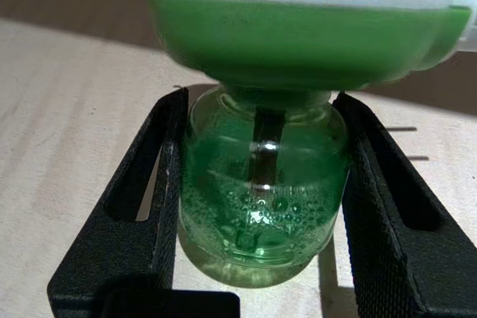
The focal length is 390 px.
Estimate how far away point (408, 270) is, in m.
0.071
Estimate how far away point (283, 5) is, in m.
0.069
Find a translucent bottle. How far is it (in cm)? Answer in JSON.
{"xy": [265, 174], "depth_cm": 10.0}
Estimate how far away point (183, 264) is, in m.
0.120
